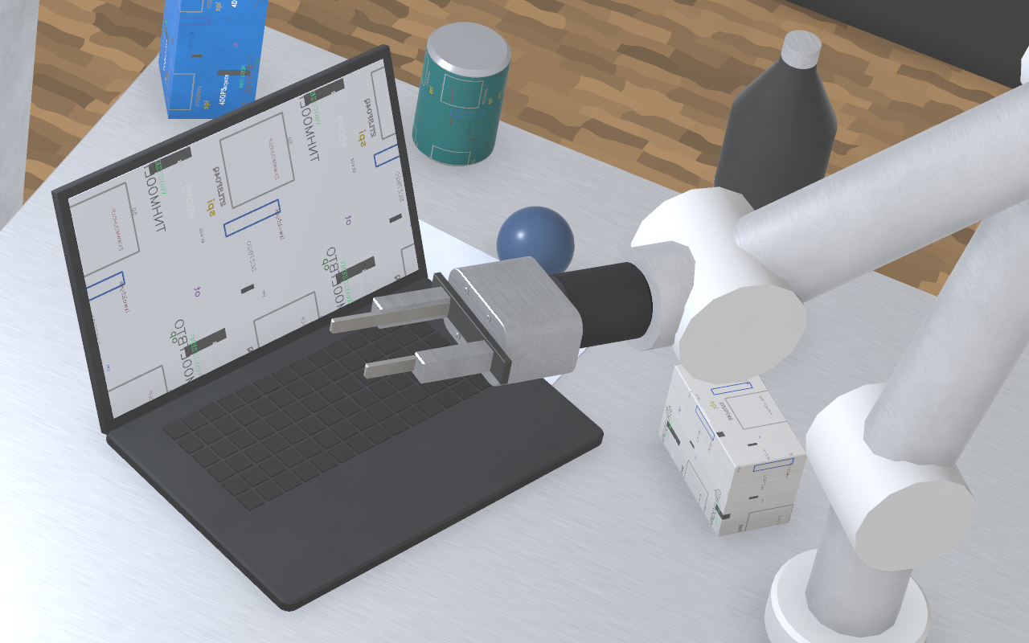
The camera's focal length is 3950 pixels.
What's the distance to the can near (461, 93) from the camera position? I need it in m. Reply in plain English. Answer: The camera depth at the can near (461, 93) is 3.42 meters.
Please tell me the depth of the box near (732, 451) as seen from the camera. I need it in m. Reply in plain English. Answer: Measured from the camera, the box near (732, 451) is 3.15 meters away.
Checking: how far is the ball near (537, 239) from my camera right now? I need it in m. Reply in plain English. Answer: The camera's distance to the ball near (537, 239) comes out to 3.33 meters.
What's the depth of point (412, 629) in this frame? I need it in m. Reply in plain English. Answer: The camera depth at point (412, 629) is 3.06 meters.
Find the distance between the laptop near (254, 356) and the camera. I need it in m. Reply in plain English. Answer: From the viewpoint of this photo, the laptop near (254, 356) is 3.24 meters away.
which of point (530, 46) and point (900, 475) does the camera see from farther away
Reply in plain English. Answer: Between point (530, 46) and point (900, 475), the greater distance from the camera belongs to point (530, 46).
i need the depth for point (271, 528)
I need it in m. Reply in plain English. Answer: Point (271, 528) appears at a camera distance of 3.10 meters.
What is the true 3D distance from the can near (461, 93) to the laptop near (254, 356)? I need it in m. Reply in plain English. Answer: The segment joining the can near (461, 93) and the laptop near (254, 356) has a length of 0.33 meters.
